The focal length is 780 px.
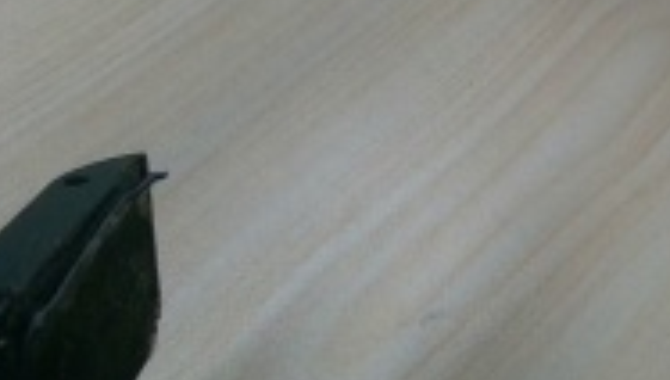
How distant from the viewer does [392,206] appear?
14.4 centimetres

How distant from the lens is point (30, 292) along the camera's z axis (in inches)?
2.73

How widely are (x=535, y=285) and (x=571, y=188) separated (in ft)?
0.073

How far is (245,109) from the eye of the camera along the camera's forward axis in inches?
6.10

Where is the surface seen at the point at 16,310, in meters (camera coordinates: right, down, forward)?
(-0.027, 0.010, 0.067)

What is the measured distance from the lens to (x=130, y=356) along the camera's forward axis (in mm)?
89

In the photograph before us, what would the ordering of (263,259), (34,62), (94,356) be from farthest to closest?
(34,62)
(263,259)
(94,356)

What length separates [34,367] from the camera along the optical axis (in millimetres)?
68

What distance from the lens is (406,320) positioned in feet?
0.436

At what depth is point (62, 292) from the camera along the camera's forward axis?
0.238 feet

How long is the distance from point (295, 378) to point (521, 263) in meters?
0.045

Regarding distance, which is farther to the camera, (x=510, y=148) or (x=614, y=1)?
(x=614, y=1)

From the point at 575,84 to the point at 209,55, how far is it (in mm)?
77

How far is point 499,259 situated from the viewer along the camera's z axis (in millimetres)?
139

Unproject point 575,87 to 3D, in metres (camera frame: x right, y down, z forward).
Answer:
(0.050, -0.021, 0.160)

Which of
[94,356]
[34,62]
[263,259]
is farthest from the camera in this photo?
[34,62]

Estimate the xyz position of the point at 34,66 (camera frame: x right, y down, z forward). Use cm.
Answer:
(-6.1, -2.5, 15.9)

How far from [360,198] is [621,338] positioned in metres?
0.052

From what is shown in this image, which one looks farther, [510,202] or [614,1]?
[614,1]

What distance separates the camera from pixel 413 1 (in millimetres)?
171

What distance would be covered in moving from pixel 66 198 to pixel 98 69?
0.264 feet

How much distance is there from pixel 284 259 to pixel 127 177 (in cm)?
5.2

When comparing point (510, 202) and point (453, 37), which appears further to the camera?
point (453, 37)
